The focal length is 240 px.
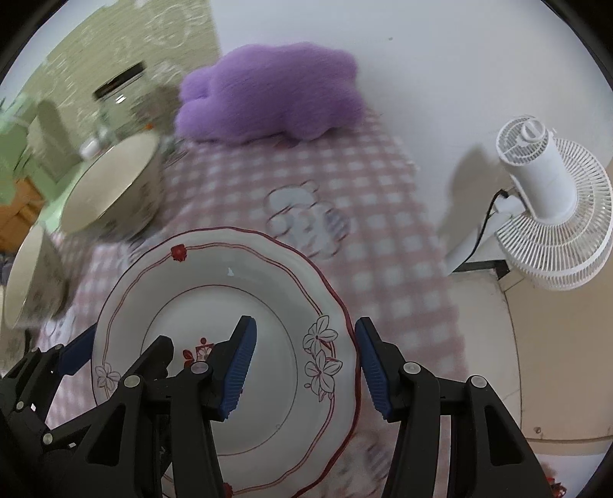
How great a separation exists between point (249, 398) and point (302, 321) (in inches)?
2.18

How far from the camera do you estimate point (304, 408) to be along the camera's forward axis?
0.10 m

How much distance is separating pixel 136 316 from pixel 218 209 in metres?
0.12

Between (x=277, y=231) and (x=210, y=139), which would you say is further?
(x=210, y=139)

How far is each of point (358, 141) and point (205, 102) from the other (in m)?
0.18

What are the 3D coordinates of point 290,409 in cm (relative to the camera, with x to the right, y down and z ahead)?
(-0.7, 7.7, 10.7)

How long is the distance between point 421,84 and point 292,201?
0.29 m

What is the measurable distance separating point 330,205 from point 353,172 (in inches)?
1.91

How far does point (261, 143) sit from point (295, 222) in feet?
0.40

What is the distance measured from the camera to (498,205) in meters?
0.27

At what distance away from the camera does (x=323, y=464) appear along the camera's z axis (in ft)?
0.24

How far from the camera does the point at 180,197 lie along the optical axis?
20.7cm

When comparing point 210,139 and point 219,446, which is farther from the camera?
point 210,139

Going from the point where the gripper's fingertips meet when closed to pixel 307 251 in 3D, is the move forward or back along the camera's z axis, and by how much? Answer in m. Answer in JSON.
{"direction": "forward", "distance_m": 0.042}

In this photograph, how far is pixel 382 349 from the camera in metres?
0.09

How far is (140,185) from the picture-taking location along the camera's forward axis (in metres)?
0.14

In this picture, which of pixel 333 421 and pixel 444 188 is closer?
pixel 333 421

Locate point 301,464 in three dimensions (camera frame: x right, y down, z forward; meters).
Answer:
(-0.002, 0.091, 0.078)

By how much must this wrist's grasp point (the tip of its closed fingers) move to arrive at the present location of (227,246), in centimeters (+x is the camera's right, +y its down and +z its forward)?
(-4.5, -4.6, 0.0)

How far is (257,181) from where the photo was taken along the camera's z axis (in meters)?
0.21

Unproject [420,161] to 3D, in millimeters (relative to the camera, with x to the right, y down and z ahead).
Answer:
(221, -195, 383)

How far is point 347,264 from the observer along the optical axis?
16.5cm

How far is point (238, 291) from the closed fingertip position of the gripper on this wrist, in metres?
0.04

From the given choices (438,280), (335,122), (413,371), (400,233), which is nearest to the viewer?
(413,371)

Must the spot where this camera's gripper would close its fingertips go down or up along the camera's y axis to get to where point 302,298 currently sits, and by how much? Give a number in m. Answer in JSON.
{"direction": "up", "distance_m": 0.019}

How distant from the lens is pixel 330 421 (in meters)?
0.09

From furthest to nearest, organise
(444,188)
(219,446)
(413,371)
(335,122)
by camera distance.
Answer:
1. (444,188)
2. (335,122)
3. (219,446)
4. (413,371)
